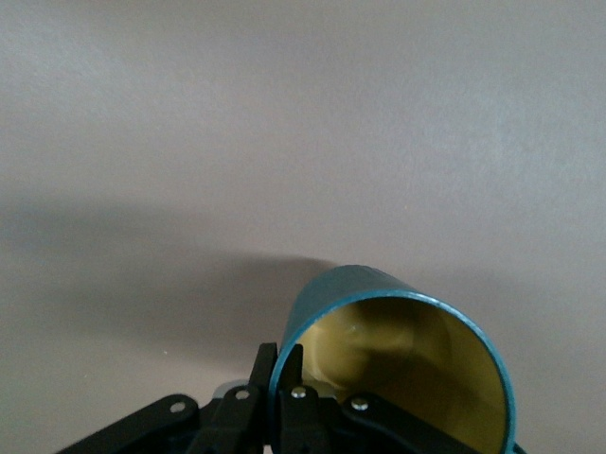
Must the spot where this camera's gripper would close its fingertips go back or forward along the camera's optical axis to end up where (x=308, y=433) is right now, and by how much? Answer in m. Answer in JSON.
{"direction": "back", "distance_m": 0.074}

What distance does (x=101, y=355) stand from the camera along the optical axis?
262 mm

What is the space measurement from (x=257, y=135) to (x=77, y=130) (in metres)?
0.116

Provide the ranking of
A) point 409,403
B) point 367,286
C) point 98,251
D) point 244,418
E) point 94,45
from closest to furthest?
point 244,418, point 367,286, point 409,403, point 94,45, point 98,251

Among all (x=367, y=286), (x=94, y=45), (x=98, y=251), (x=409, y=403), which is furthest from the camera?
(x=98, y=251)

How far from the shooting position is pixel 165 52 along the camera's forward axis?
227 millimetres

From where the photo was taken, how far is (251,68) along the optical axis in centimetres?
22.9

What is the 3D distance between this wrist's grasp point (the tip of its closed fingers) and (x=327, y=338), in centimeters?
4.9

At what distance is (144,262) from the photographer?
249 mm

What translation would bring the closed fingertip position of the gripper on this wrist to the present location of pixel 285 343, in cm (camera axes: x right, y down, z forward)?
(0.4, -2.1, -4.1)

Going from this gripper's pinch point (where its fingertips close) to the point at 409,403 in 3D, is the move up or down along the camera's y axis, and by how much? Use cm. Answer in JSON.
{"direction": "down", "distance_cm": 2.6}

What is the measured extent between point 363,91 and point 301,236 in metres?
0.102

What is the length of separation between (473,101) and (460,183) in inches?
2.10

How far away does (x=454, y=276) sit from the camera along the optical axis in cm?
25.4

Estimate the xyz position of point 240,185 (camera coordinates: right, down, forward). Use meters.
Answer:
(-0.042, -0.028, 0.241)

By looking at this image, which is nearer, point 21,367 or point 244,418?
point 244,418

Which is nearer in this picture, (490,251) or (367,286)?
(367,286)

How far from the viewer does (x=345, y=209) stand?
0.243 m

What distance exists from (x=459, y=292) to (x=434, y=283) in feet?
0.066

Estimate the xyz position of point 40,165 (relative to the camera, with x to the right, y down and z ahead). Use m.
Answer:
(-0.174, -0.041, 0.238)

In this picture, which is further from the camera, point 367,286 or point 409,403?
point 409,403

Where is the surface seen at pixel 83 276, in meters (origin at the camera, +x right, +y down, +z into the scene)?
(-0.153, 0.033, 0.251)

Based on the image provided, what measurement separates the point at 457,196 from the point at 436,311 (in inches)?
3.97

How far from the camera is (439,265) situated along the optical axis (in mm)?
252

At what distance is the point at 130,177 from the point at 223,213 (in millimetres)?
65

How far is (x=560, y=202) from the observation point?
0.814 ft

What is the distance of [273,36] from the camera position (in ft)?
0.742
